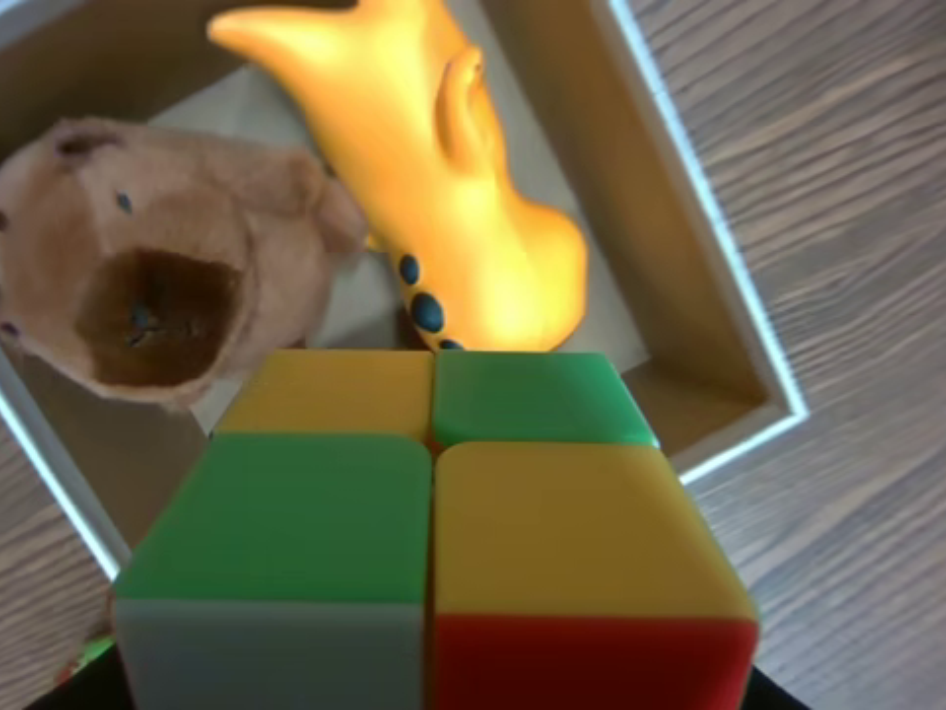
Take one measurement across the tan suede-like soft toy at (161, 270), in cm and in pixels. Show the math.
Actual size: about 7.6 cm
Edge pixels: (142, 402), (182, 132)
Size in pixels = sqrt((182 - 142)^2 + (402 - 132)^2) = 273 px
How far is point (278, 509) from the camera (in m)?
0.058
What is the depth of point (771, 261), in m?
0.269
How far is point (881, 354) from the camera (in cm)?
27.7
